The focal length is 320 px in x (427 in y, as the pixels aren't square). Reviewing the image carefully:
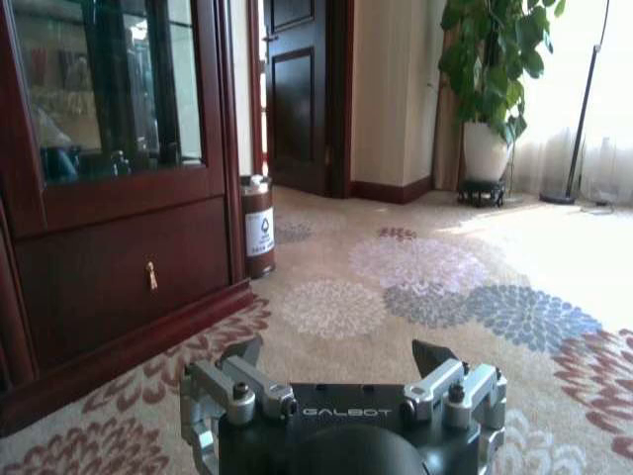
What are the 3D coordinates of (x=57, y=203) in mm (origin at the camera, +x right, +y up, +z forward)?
(-511, 56, 619)

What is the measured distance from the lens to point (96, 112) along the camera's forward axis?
684mm

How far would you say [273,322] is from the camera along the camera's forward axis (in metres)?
0.95

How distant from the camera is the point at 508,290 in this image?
1114 millimetres

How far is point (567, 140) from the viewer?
2.36 metres

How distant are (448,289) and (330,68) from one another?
155.7cm

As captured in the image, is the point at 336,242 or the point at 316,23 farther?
the point at 316,23

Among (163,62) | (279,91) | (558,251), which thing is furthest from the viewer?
(279,91)

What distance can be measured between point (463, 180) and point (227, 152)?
6.193 ft

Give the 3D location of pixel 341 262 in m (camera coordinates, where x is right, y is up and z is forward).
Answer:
(0.087, -0.065, 1.338)

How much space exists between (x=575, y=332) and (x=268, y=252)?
3.219ft

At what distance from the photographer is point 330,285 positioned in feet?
3.79

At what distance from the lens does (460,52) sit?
211.0cm

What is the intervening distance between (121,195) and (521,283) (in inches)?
50.26

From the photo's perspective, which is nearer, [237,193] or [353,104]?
[237,193]

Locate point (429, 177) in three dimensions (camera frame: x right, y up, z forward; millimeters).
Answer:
(894, 394, 2627)

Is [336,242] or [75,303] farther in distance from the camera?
[336,242]

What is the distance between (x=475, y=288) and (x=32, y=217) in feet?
4.01

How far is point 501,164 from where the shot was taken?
2.11m

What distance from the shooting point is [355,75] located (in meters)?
2.25

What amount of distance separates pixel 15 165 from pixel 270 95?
2.26 meters

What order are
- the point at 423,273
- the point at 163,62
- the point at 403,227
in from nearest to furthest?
1. the point at 163,62
2. the point at 423,273
3. the point at 403,227

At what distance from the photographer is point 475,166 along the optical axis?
7.102 ft
